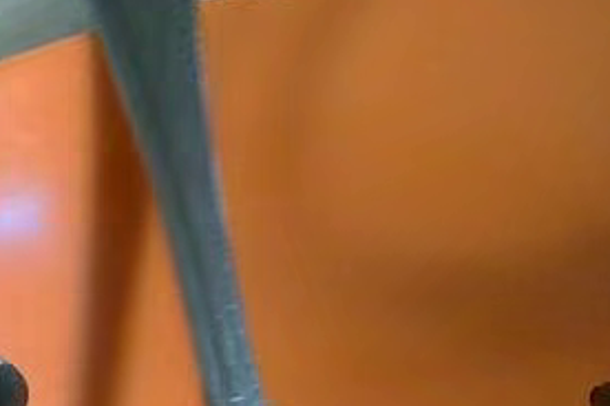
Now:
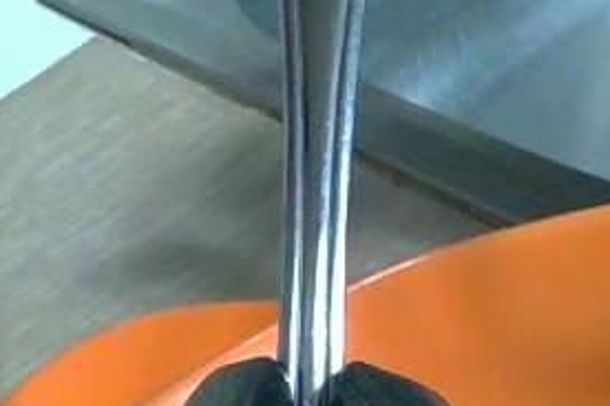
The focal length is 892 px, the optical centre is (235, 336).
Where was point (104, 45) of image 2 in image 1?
out of view
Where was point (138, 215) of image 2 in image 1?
out of view
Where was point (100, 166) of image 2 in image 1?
out of view
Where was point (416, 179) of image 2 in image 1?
out of view
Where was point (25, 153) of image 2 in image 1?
out of view
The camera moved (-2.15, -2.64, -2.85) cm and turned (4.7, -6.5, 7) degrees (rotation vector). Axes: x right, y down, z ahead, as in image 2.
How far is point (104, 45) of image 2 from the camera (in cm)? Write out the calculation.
Same point in image 1: out of view, so can't triangulate
Depth by eye ≈ 35.1 cm
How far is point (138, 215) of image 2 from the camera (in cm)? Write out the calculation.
Same point in image 1: out of view, so can't triangulate
Depth by eye ≈ 28.2 cm
